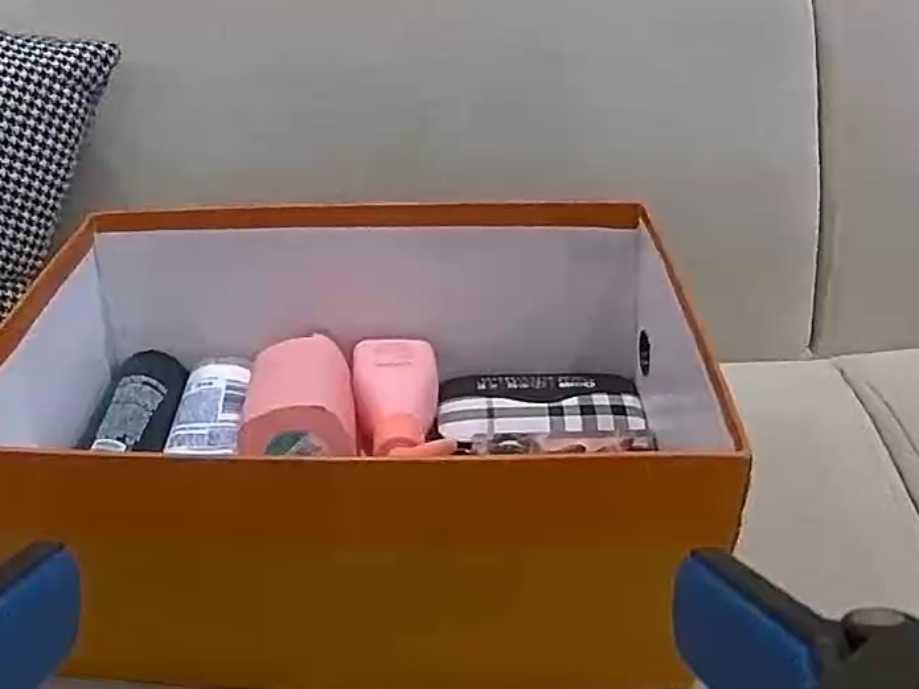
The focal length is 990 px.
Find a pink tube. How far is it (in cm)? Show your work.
Location: (394, 396)
Edges: (355, 397), (436, 392)
Span in pixels = √((436 − 355)² + (397 − 392)²) = 81 px
Real span ≈ 4.1 cm
Distance from the camera = focal length × real span ÷ span in pixels = 990 × 4.1 ÷ 81 = 50.1 cm
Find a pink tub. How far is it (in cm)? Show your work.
Location: (299, 415)
Edges: (246, 395), (355, 395)
Span in pixels = 355 − 246 = 109 px
Real span ≈ 5.3 cm
Distance from the camera = focal length × real span ÷ span in pixels = 990 × 5.3 ÷ 109 = 48.1 cm
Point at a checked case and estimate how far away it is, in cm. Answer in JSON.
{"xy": [546, 415], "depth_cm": 49.2}
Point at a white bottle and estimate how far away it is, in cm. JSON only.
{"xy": [213, 405], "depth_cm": 50.7}
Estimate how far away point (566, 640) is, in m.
0.34
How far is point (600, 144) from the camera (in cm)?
58.9
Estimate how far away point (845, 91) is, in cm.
56.2
